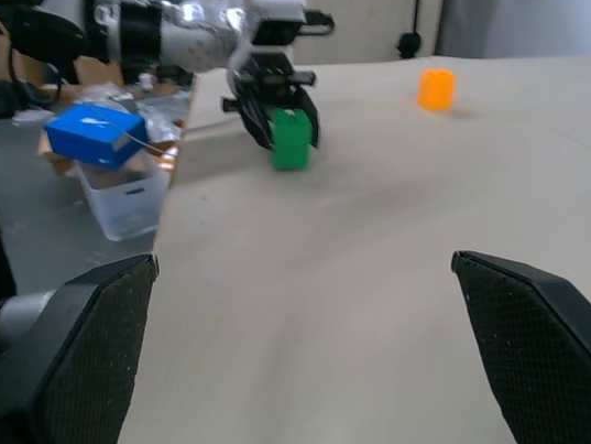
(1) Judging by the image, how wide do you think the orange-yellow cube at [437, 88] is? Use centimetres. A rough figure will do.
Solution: Approx. 4 centimetres.
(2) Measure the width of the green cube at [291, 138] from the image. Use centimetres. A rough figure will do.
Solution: Approx. 3 centimetres.
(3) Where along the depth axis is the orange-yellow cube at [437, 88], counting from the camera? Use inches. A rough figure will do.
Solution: Approx. 20 inches.
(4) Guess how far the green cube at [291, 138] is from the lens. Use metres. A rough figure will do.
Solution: Approx. 0.35 metres.
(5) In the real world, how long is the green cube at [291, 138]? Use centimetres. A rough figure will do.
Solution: Approx. 5 centimetres.
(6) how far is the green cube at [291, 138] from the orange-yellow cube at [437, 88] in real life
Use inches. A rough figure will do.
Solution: Approx. 10 inches.
